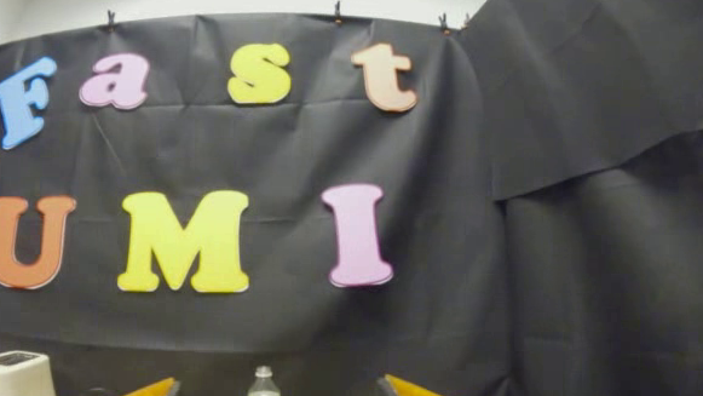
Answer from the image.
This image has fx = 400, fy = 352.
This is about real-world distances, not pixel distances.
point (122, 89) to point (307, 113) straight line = 591 millimeters.
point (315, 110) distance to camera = 1091 millimeters.
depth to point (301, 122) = 1080 millimeters.
